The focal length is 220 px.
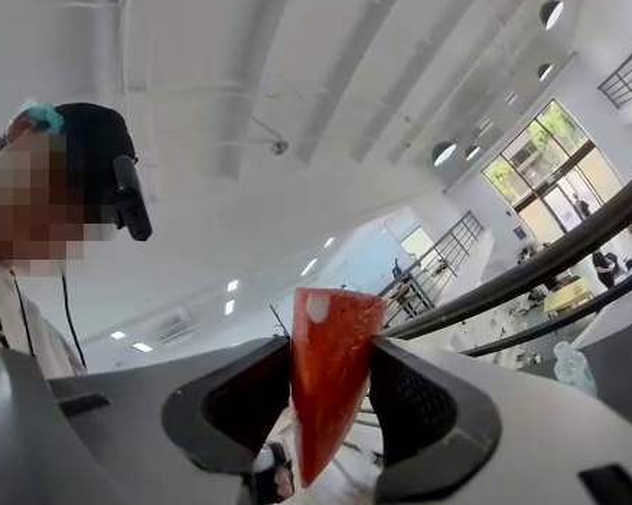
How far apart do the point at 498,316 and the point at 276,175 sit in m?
5.685

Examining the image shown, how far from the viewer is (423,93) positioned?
3.284 m

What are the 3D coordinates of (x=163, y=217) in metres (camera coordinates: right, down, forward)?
(-1.882, -0.406, 2.392)

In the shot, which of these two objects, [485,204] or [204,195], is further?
[485,204]

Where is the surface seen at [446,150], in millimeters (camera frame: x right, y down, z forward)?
(2136, -1650, 2998)

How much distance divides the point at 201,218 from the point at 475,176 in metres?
7.234

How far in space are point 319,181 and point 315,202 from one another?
53.8 cm

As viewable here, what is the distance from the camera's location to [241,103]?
2.100 metres

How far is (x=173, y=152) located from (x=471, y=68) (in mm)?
5365

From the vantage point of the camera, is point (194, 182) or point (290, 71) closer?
point (290, 71)

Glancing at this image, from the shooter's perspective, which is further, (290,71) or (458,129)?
(458,129)

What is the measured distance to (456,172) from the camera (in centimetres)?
567.4

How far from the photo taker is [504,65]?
2888mm

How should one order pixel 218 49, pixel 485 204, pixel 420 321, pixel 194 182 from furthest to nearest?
pixel 485 204, pixel 194 182, pixel 218 49, pixel 420 321

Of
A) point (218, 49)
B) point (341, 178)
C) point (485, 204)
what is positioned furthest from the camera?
point (485, 204)

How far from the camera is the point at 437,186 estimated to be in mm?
6143

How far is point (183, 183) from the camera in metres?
2.508

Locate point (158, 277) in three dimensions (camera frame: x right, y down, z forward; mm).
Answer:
(-1728, 299, 2129)

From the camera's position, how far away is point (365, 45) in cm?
213.4

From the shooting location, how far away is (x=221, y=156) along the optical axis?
2585mm

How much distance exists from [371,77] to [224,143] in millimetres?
2430

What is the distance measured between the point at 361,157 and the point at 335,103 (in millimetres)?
1708

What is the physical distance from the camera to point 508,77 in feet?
10.316
